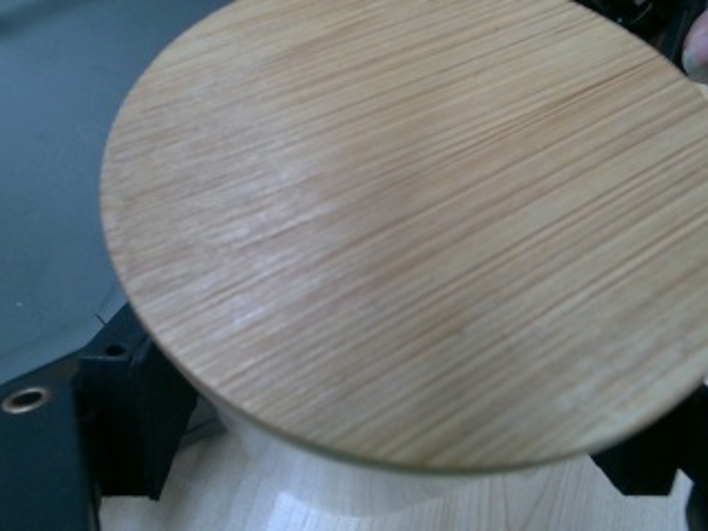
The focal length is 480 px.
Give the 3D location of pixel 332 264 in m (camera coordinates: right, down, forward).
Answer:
(-0.003, 0.000, 0.060)

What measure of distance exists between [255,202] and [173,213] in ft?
0.036

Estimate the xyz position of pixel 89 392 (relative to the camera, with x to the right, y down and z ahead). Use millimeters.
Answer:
(-42, 20, 73)

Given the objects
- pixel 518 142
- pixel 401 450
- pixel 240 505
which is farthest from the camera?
pixel 240 505

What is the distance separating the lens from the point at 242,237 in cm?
6.1

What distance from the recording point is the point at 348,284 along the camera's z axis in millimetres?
59

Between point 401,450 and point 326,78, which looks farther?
point 326,78

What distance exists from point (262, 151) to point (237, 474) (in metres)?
0.214

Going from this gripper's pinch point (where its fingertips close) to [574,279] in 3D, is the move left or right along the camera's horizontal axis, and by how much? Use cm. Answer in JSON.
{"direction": "right", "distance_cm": 2.8}

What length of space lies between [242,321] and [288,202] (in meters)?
0.018

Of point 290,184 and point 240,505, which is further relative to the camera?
point 240,505

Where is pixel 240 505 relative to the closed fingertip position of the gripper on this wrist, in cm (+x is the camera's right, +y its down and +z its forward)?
(-5.5, 11.0, 11.6)

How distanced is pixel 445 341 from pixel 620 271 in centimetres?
2.5

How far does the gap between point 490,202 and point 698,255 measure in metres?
0.027

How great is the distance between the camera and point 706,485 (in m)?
0.076

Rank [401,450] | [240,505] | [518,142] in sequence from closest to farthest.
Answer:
[401,450]
[518,142]
[240,505]

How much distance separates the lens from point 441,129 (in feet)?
0.237

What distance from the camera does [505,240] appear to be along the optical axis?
0.210 feet

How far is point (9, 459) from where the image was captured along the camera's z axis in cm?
5.7

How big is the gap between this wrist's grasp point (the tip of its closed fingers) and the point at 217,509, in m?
0.174

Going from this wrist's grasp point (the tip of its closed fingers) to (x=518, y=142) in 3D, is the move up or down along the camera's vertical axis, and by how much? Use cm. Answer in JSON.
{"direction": "up", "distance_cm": 2.5}

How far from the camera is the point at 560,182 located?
0.069 m

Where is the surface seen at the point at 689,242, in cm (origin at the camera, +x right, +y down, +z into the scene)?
(4.4, -0.3, 6.6)

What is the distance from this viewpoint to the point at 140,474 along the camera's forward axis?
7.7cm

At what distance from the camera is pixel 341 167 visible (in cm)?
6.8

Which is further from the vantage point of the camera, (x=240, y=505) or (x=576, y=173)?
(x=240, y=505)
